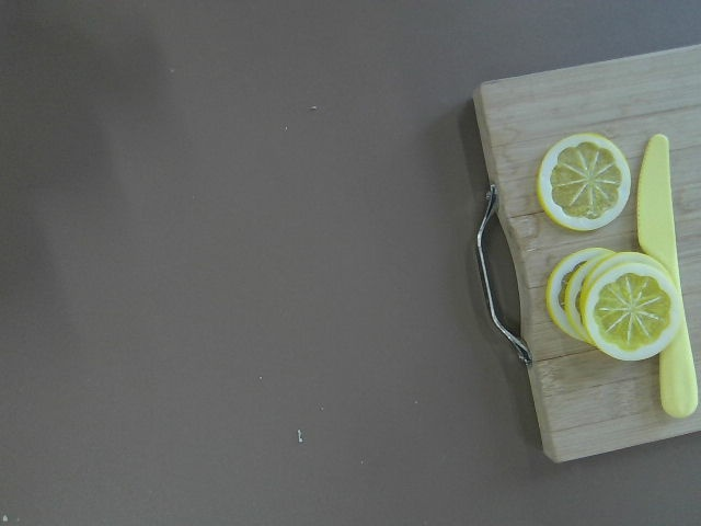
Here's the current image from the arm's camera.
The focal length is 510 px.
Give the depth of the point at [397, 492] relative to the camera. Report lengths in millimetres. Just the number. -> 316
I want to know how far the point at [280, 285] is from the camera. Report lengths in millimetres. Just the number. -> 315
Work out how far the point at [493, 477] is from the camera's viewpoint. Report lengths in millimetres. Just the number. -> 319
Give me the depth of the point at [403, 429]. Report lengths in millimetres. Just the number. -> 317
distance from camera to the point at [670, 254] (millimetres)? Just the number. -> 302
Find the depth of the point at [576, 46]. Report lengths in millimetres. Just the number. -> 324
